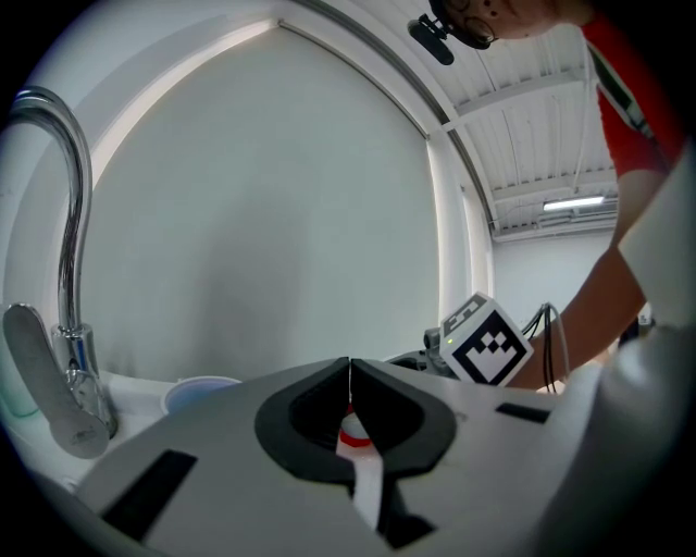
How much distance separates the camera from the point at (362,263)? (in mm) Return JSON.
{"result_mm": 570}
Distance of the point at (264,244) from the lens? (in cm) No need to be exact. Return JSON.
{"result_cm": 36}
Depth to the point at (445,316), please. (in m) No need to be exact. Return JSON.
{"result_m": 1.00}
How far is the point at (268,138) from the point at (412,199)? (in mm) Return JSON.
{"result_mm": 799}
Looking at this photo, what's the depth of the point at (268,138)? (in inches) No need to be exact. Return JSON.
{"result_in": 14}
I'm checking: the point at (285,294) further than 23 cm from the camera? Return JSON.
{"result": true}
